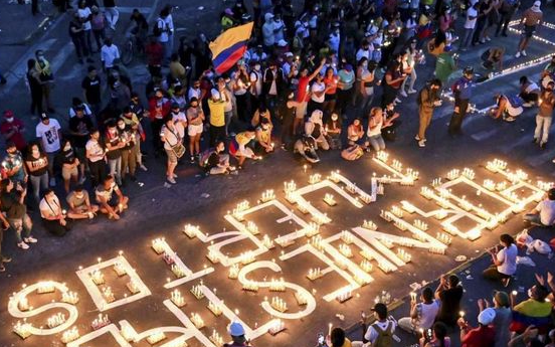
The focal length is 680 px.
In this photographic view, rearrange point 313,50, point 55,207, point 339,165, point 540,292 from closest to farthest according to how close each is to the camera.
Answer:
point 540,292
point 55,207
point 339,165
point 313,50

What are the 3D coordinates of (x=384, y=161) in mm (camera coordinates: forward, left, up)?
(16950, -2622, 279)

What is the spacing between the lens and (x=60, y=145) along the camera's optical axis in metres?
14.6

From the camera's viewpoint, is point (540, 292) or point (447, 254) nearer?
point (540, 292)

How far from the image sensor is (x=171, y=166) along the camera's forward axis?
50.2 feet

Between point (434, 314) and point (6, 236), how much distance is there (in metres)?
8.25

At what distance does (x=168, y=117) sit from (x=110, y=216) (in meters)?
2.89

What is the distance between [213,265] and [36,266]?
10.8 feet

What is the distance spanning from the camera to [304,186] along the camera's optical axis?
1565cm

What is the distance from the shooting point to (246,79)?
57.3ft

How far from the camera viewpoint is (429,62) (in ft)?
75.6

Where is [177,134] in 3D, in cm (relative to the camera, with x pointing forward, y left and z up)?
(1500, 219, 85)

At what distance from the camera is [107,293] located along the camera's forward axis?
11.9m

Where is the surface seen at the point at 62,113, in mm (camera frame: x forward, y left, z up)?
(18365, 5767, 1607)

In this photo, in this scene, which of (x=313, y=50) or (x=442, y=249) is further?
(x=313, y=50)

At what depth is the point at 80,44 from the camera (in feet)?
69.7

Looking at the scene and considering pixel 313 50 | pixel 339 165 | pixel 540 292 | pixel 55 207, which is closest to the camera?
pixel 540 292

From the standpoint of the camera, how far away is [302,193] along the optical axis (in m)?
15.4

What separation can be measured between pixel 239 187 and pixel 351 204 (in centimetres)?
254

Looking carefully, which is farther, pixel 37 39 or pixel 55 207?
pixel 37 39

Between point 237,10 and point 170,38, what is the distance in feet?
8.78

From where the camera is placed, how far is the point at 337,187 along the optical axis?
51.6 ft

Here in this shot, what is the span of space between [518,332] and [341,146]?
8.09 metres
